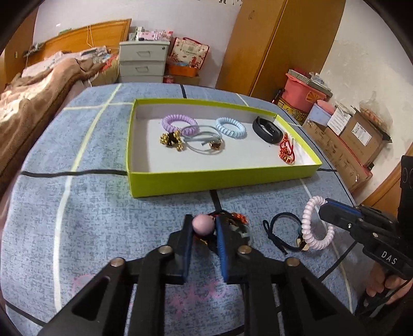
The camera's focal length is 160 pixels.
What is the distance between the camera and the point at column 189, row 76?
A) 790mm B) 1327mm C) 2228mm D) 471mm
B
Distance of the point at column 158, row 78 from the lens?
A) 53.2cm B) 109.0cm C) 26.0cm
B
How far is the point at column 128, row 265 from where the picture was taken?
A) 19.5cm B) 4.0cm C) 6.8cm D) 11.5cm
C
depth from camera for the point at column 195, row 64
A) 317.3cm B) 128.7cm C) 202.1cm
B
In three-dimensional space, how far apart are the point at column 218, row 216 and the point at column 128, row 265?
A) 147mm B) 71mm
B
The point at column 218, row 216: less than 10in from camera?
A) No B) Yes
B
